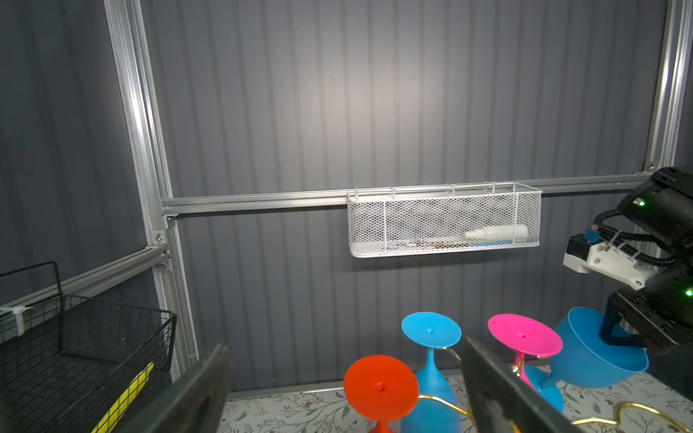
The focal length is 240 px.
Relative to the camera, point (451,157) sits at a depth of 58.4 cm.
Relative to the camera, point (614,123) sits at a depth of 59.5 cm.
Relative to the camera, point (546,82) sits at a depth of 56.8 cm.
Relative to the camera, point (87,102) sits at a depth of 41.5 cm.
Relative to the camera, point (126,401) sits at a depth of 28.7 cm.
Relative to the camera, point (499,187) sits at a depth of 58.2 cm.
